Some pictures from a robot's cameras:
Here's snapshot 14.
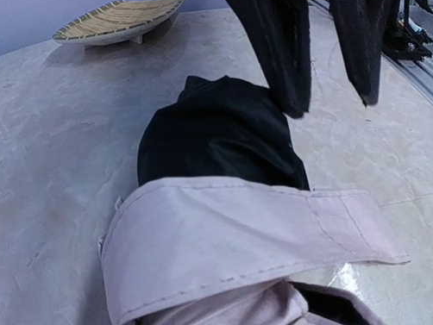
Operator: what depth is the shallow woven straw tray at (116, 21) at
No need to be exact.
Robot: 43 centimeters.
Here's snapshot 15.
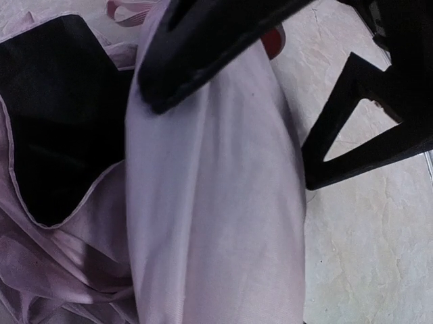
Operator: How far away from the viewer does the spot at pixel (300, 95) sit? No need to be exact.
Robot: Close to 17 centimeters.
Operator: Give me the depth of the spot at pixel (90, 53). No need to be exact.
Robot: The spot at pixel (90, 53) sits about 12 centimeters away.
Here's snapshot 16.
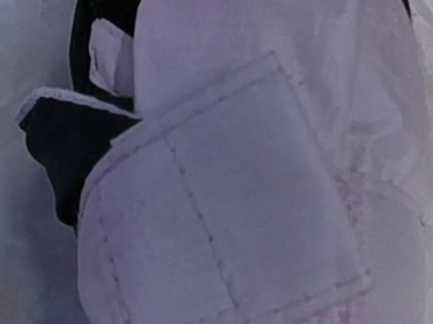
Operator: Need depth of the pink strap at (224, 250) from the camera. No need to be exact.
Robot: The camera is 7 centimeters from the pink strap at (224, 250).
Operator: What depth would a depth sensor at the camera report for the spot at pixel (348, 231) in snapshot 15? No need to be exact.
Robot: Around 14 centimeters.
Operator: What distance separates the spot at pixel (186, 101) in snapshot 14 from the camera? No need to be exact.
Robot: 9 centimeters from the camera.
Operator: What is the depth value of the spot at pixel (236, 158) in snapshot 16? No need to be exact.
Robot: I'd estimate 7 centimeters.
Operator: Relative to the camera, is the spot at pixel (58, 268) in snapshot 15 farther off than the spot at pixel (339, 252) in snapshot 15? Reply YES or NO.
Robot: NO.
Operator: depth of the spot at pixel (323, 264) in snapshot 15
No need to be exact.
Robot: It's roughly 12 centimeters from the lens.
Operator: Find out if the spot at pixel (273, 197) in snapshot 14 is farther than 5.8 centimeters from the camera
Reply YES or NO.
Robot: YES.
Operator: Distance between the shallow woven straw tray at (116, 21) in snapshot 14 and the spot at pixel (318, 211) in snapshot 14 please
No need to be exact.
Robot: I'd say 46 centimeters.
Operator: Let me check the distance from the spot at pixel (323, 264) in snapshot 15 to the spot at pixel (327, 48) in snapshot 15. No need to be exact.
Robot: Roughly 20 centimeters.
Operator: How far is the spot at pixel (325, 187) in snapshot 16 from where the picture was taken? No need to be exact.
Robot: 6 centimeters, roughly.
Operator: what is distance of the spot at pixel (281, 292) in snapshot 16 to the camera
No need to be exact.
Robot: Looks like 6 centimeters.
